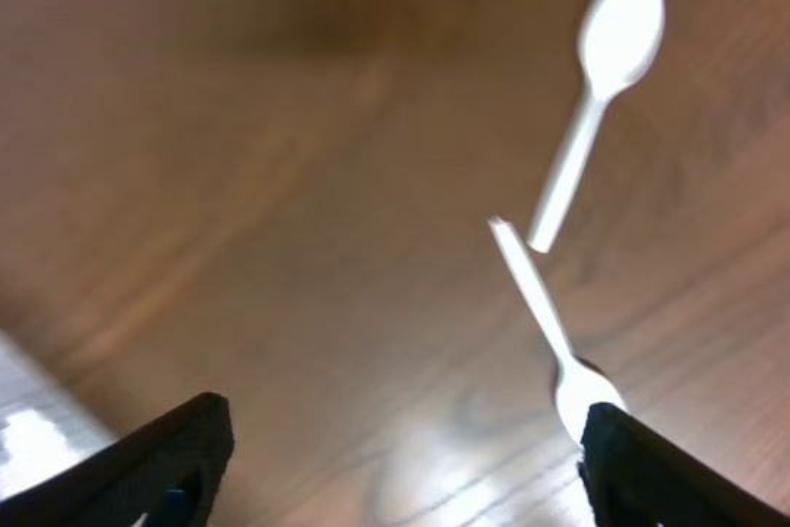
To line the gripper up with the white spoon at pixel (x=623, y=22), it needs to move 13 centimeters to the right.
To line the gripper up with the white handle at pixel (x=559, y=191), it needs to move 10 centimeters to the right.
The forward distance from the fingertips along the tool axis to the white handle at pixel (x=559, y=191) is 22 centimeters.
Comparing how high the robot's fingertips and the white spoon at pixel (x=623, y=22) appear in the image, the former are lower.
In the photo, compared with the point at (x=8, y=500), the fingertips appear higher.
